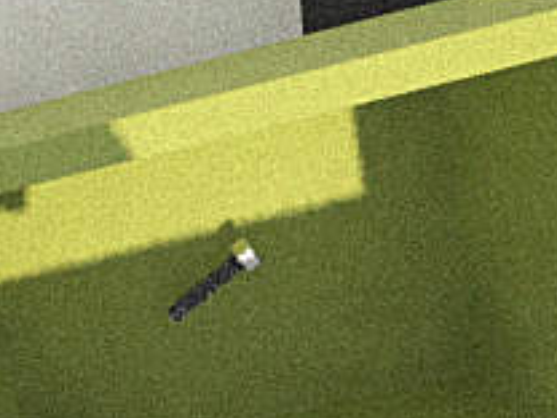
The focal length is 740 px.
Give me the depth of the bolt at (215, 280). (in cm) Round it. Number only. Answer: 22
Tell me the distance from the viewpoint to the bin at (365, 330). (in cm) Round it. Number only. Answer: 24
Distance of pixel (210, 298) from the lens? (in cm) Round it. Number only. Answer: 23
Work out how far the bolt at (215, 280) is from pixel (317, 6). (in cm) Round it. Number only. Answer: 8
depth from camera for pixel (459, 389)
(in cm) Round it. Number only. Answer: 24
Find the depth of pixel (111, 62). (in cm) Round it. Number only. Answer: 21
